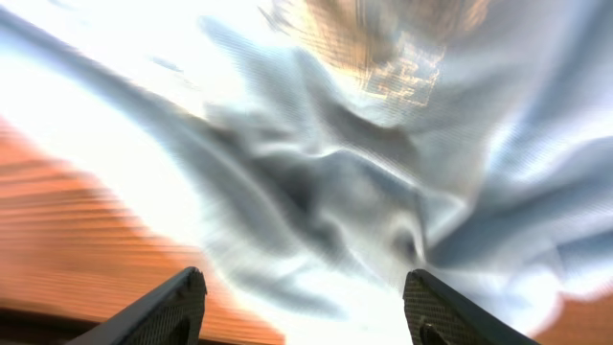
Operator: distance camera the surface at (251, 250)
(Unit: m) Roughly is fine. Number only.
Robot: 0.18
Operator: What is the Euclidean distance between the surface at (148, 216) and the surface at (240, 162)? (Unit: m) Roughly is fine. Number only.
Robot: 0.08
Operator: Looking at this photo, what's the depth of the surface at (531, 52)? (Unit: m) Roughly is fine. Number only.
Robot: 0.09
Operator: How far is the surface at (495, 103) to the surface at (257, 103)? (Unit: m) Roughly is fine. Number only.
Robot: 0.08
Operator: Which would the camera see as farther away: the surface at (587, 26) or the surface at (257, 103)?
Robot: surface at (257, 103)
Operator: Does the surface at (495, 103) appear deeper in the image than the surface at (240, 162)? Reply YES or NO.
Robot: NO
